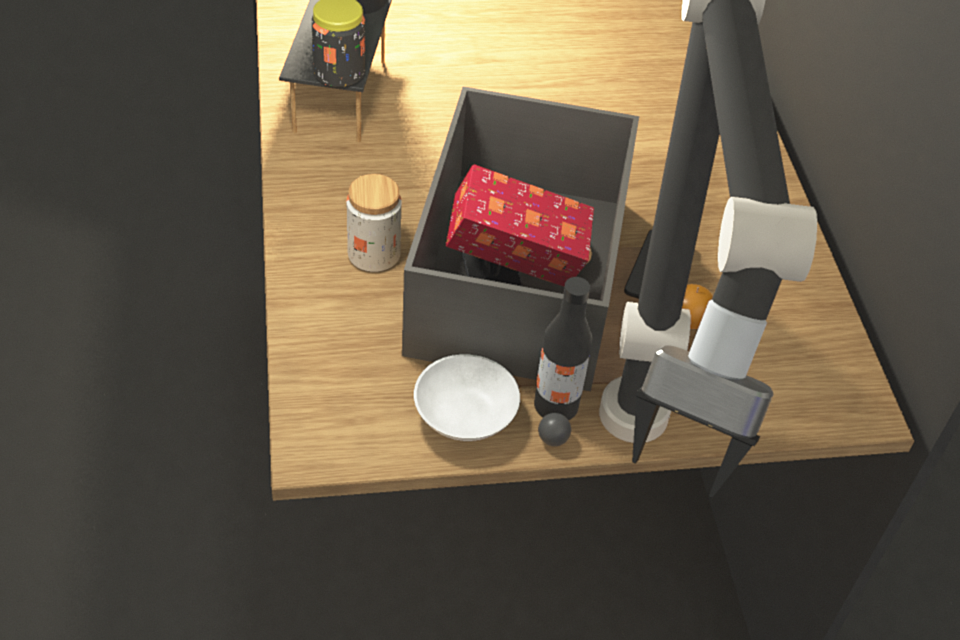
1. Please give distance of the ball at pixel (554, 429) from the bottle at pixel (565, 354). Give it in meters. Answer in JSON.
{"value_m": 0.11}
2. Need the farther of the jar at pixel (374, 222) and the spot at (639, 580) from the camera. Answer in JSON.
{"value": "spot at (639, 580)"}
3. Between the spot at (615, 203) and the ball at pixel (554, 429), what's closest to the camera? Answer in JSON.
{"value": "ball at pixel (554, 429)"}
4. What's the spatial distance between the box at pixel (520, 226) and the jar at pixel (374, 222)? Give it in meters. Answer in JSON.
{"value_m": 0.24}
5. Which is at less depth: the spot at (532, 99) or the spot at (185, 554)? Answer in JSON.
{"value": "spot at (532, 99)"}
6. What distance separates the spot at (20, 277) from the camera? Give it in meters. Answer in JSON.
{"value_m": 2.92}
